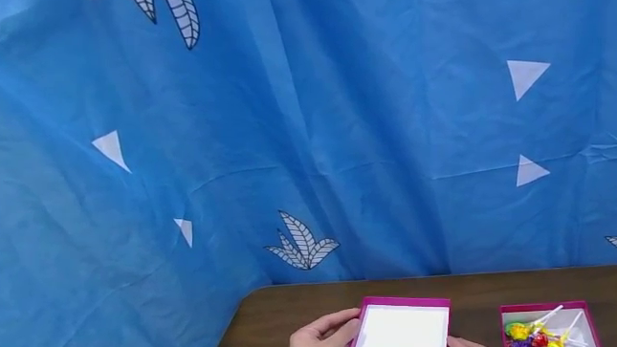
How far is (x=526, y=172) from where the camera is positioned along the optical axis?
0.563m

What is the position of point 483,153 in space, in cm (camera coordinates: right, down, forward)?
(22.5, -3.3, 55.3)

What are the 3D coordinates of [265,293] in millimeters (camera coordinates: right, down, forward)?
(-74, 232, 789)

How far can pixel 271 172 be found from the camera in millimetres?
699

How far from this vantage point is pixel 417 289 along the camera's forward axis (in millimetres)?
724

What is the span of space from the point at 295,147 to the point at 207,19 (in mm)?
188

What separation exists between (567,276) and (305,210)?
45.0 centimetres

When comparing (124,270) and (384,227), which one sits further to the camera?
(384,227)

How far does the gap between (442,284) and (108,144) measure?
0.514 m

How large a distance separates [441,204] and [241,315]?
39.5 cm

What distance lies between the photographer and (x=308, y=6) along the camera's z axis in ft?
1.809

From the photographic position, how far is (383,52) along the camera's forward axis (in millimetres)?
518

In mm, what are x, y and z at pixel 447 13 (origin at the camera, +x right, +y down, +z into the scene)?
(151, -195, 491)

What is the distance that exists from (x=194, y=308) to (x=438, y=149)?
0.410 meters

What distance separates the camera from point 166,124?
679 millimetres

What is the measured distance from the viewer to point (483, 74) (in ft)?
1.677

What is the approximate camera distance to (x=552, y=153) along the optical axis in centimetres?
55.0

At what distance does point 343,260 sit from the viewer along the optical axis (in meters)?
0.752

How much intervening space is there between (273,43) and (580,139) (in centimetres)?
41.2
